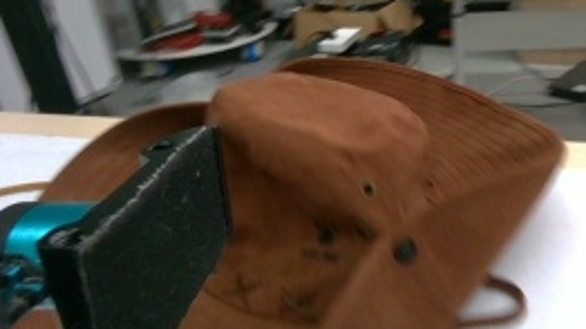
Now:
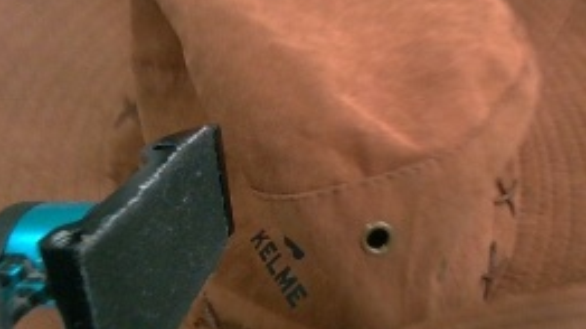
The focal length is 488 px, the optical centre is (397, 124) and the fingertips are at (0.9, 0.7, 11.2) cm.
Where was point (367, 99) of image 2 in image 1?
[343, 138]
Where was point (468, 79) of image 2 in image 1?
[387, 125]
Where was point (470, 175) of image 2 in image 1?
[402, 159]
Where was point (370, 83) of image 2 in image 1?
[342, 134]
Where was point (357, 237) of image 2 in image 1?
[359, 190]
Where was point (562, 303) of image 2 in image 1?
[464, 197]
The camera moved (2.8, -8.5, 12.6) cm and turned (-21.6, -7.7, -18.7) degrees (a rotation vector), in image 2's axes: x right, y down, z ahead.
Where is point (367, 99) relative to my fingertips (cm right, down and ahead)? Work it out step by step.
Same point in image 1: (343, 138)
Lens distortion: small
With the camera's turn undone = (343, 138) rotated by (21.6, 7.7, 18.7) degrees = (437, -58)
Disparity in y = -58 − 99 = -157 px
Pixels from centre = -58 − 124 = -182 px
Depth = (focal length × move down − pixels from centre × move ahead) / disparity = (488 × (-8.5) − (-182) × 12.6) / (-157) = (-4148 − (-2293.2)) / (-157) = -1854.8 / (-157) = 11.8 cm
Right of the camera = (x − centre x) × depth / focal length = (367 − 397) × 11.8 / 488 = -0.7 cm
Down from the camera = (y − centre y) × depth / focal length = (99 − 124) × 11.8 / 488 = -0.6 cm
Offset = (right, down, depth) − fingertips = (-0.7, -0.6, 11.8) − (0.9, 0.7, 11.2) = (-1.6, -1.3, 0.6) cm
Between the fingers? maybe
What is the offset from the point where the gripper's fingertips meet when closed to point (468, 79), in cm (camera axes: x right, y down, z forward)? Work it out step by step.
Same point in image 1: (387, 125)
Lens distortion: small
With the camera's turn undone = (387, 125) rotated by (21.6, 7.7, 18.7) degrees = (486, -58)
Disparity in y = -58 − 79 = -137 px
Pixels from centre = -58 − 124 = -182 px
Depth = (focal length × move down − pixels from centre × move ahead) / disparity = (488 × (-8.5) − (-182) × 12.6) / (-137) = (-4148 − (-2293.2)) / (-137) = -1854.8 / (-137) = 13.5 cm
Right of the camera = (x − centre x) × depth / focal length = (468 − 397) × 13.5 / 488 = 2.0 cm
Down from the camera = (y − centre y) × depth / focal length = (79 − 124) × 13.5 / 488 = -1.2 cm
Offset = (right, down, depth) − fingertips = (2.0, -1.2, 13.5) − (0.9, 0.7, 11.2) = (1.1, -1.9, 2.3) cm
Between the fingers? no
